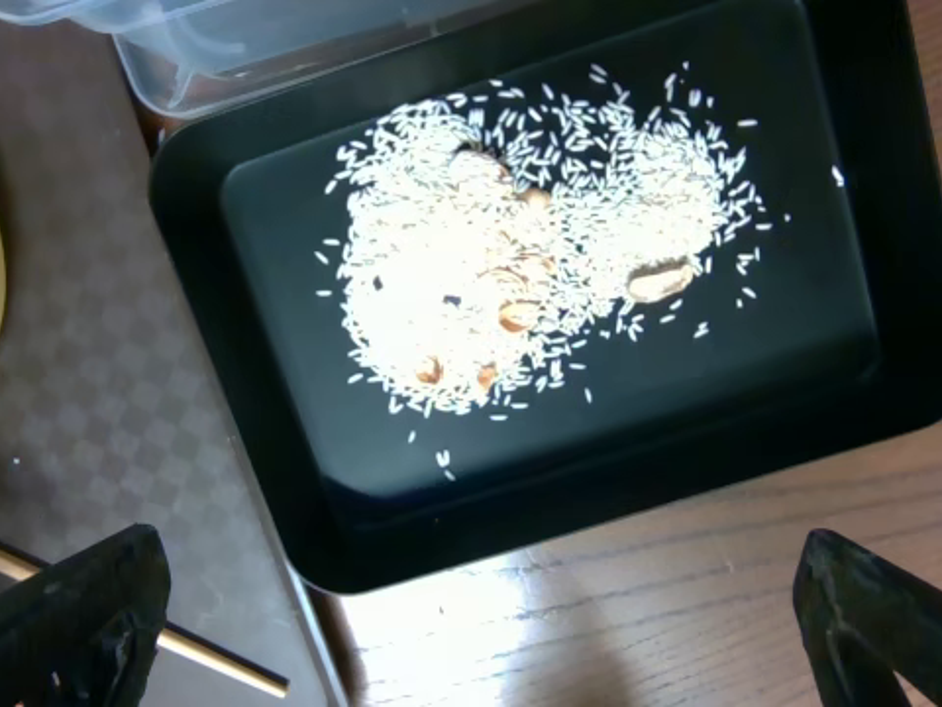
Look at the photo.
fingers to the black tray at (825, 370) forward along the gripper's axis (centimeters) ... 17
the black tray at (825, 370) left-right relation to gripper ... right
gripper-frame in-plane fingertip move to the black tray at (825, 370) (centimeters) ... 15 right, 5 down
